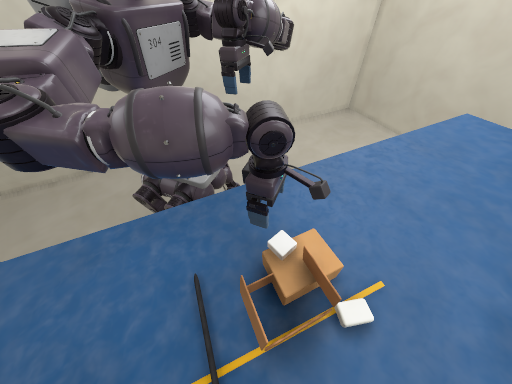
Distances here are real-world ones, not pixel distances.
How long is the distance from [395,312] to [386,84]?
2.686 m

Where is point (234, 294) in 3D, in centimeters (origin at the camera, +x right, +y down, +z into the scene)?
(-5.1, 24.4, 44.7)

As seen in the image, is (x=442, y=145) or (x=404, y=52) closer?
(x=442, y=145)

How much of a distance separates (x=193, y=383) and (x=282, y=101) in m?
2.538

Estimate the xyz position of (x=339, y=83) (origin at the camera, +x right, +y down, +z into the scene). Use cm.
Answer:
(111.0, -144.3, 249.8)

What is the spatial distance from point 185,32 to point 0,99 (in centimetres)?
67.6

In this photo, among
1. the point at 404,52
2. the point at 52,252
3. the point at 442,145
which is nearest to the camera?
the point at 52,252

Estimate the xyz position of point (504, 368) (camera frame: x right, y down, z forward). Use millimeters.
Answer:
(454, 322, 343)

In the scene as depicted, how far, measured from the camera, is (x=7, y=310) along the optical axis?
0.445 m

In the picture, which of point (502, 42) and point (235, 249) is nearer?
point (235, 249)

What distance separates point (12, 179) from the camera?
180.8cm

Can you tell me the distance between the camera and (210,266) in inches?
19.50

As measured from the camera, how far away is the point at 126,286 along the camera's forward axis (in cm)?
47.0

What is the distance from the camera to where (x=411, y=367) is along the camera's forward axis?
349 millimetres

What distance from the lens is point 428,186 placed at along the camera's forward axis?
652mm

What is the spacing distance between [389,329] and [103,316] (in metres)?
0.625

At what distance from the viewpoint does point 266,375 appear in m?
0.351

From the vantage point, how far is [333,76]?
7.857 feet

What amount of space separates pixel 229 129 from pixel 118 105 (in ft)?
0.431

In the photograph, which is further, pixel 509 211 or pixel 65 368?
pixel 509 211

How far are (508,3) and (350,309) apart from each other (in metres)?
2.393

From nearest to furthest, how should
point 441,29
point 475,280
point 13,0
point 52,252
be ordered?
point 475,280 < point 52,252 < point 13,0 < point 441,29

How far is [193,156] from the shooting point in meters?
0.233
